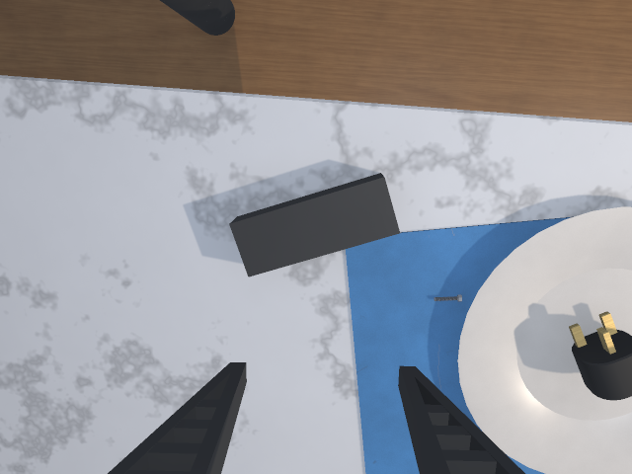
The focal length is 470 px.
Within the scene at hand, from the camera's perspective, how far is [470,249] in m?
0.337

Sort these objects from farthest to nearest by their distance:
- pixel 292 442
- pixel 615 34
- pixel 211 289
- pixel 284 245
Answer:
pixel 615 34
pixel 292 442
pixel 211 289
pixel 284 245

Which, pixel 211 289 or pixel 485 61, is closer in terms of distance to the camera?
pixel 211 289

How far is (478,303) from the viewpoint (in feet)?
1.087

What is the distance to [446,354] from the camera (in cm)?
35.7

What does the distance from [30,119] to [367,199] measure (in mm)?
243

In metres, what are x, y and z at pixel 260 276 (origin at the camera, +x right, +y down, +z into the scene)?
(-0.042, 0.029, 0.350)

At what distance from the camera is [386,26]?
1.026 meters

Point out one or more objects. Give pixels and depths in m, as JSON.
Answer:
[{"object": "block", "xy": [315, 225], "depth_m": 0.313}, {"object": "plug", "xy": [604, 359], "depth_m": 0.313}, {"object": "plate", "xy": [536, 342], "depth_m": 0.348}, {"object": "bolt", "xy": [449, 298], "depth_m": 0.343}]

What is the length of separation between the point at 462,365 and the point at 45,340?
32.2 centimetres

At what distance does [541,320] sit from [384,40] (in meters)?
0.849

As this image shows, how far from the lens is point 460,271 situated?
341 mm

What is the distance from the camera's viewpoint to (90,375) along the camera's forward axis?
1.231 ft

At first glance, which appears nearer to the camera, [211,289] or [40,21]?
[211,289]

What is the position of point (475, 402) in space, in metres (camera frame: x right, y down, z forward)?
(0.119, 0.124, 0.350)

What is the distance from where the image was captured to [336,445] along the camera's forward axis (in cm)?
38.2

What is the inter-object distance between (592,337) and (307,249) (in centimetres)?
21.7

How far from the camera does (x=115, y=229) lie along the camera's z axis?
0.345 metres
